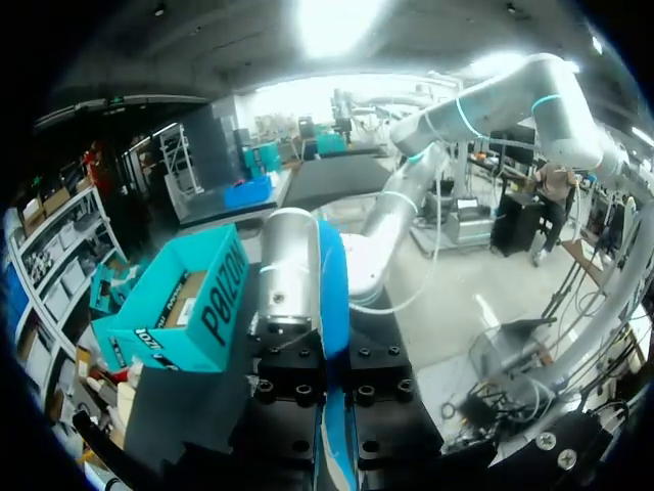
point (304, 220) depth (from camera)	36 cm.
closest between point (396, 301) and point (245, 176)	Point (396, 301).
point (277, 207) camera depth	125 cm.
depth separation point (482, 319) to point (459, 292)	24 cm.
point (214, 115) depth (from camera)	119 cm.
distance between point (304, 220) and point (277, 207)	96 cm.
